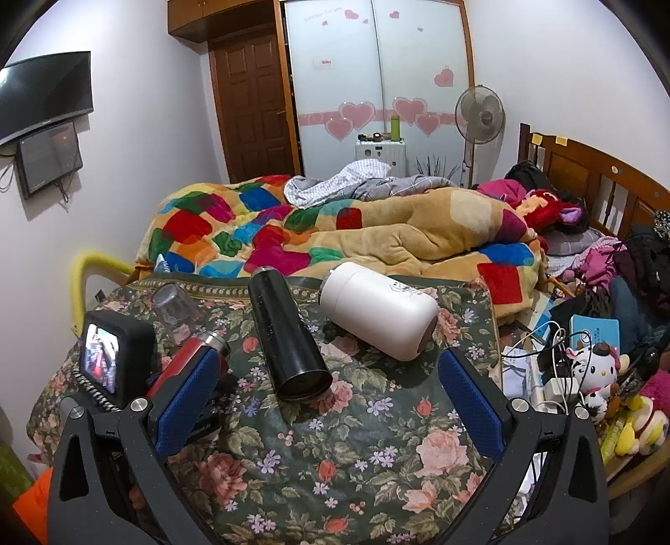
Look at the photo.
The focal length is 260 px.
The point at (116, 322) sits 4.7 inches from the camera.
The scene depth at the point at (239, 172) is 100.9 inches.
Seen from the camera, the point at (542, 194) lies at a depth of 26.9 inches.
Along the camera's viewing axis, the point at (536, 321) is 19.8 inches out.
